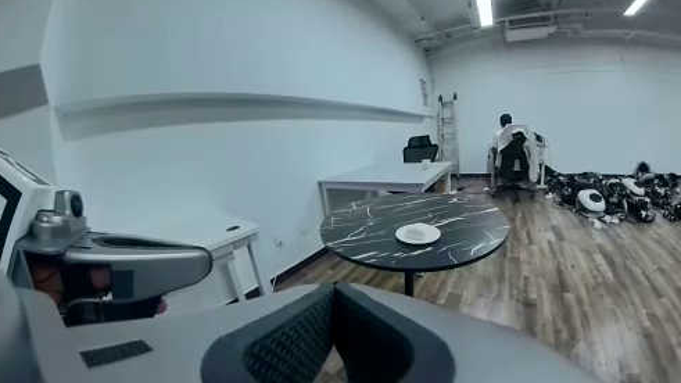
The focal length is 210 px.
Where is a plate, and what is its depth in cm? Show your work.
Position in the image: (416, 233)
Edge pixels: (395, 234), (440, 234)
Apparent size = 440 - 395 = 45 px
Physical size ~ 15.5 cm
Depth = focal length * physical size / apparent size = 210 * 15.5 / 45 = 72.3 cm
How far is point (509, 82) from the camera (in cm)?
330.6
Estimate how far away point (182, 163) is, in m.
1.070
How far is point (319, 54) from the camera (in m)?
1.813
